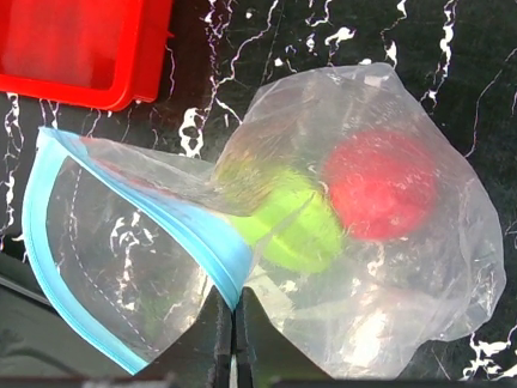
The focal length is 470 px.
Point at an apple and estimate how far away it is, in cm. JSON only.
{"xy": [379, 186], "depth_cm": 34.7}
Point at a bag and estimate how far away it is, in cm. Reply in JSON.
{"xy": [426, 288], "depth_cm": 35.5}
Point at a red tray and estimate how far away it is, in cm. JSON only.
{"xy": [56, 12], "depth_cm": 45.6}
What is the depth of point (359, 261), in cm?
35.0
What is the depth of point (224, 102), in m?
0.409
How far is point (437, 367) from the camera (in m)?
0.370
